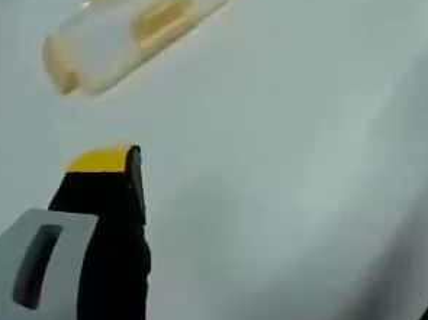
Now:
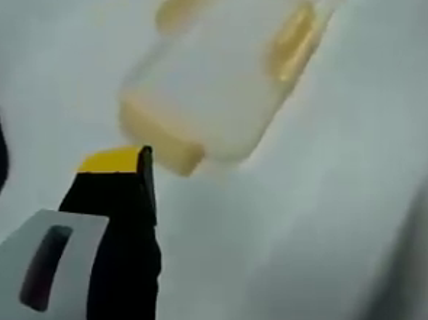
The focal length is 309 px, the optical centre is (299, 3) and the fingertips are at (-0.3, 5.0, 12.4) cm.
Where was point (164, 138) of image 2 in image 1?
[59, 66]
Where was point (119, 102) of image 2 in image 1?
[46, 38]
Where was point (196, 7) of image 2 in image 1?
out of view
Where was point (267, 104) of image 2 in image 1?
[128, 62]
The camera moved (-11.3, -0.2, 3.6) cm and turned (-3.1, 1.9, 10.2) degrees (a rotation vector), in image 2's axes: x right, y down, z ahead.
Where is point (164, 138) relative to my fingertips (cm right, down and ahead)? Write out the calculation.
Match in image 1: (59, 66)
Lens distortion: too large to triangulate
Depth by eye ≈ 15.4 cm
Right of the camera ≈ -7.8 cm
Down from the camera ≈ 7.8 cm
Offset = (right, down, depth) - fingertips = (-7.8, 7.8, 15.4) - (-0.3, 5.0, 12.4) = (-7.5, 2.8, 3.0) cm
If I closed now, would that point be between the fingertips? no
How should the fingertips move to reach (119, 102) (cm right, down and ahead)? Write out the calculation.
Match in image 1: (46, 38)
Lens distortion: too large to triangulate
Depth by eye ≈ 18.4 cm
Right of the camera ≈ -12.7 cm
Down from the camera ≈ 7.0 cm
Offset = (right, down, depth) - fingertips = (-12.7, 7.0, 18.4) - (-0.3, 5.0, 12.4) = (-12.4, 2.0, 6.0) cm
If I closed now, would that point be between the fingertips? no
